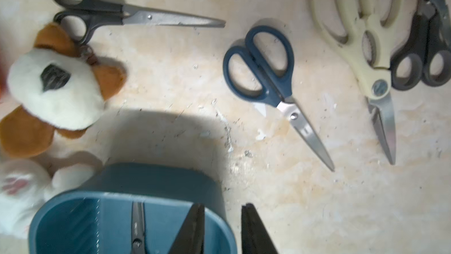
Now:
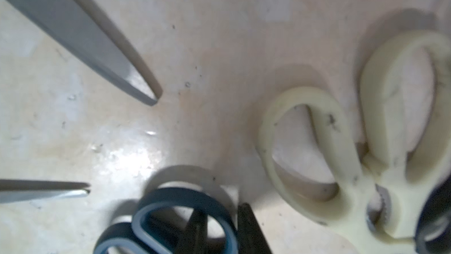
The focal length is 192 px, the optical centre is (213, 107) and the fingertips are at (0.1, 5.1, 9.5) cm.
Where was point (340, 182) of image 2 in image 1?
[348, 24]
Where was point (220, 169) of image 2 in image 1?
[288, 20]
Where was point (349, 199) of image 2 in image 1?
[352, 33]
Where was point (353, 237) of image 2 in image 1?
[355, 61]
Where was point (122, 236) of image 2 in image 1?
[239, 46]
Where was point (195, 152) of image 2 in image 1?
[278, 8]
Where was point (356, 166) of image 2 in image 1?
[356, 13]
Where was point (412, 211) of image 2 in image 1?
[386, 47]
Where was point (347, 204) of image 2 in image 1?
[351, 36]
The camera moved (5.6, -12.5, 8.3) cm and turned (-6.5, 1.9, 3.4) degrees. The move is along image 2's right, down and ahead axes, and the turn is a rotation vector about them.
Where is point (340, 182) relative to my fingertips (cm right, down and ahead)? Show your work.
Same point in image 1: (348, 24)
Lens distortion: small, but non-square pixels can throw off triangulation
Estimated depth ≈ 8.7 cm
Right of the camera ≈ 5.7 cm
Down from the camera ≈ 3.2 cm
From the fingertips = (right, down, depth) - fingertips = (5.7, 3.2, 8.7) - (0.1, 5.1, 9.5) = (5.6, -1.9, -0.8) cm
Is that point where the fingertips would close? no
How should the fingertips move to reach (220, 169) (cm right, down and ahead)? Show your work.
Same point in image 1: (288, 20)
Lens distortion: small, but non-square pixels can throw off triangulation
Estimated depth ≈ 8.8 cm
Right of the camera ≈ 0.3 cm
Down from the camera ≈ 2.6 cm
From the fingertips = (right, down, depth) - fingertips = (0.3, 2.6, 8.8) - (0.1, 5.1, 9.5) = (0.2, -2.5, -0.7) cm
Is that point where the fingertips would close? no
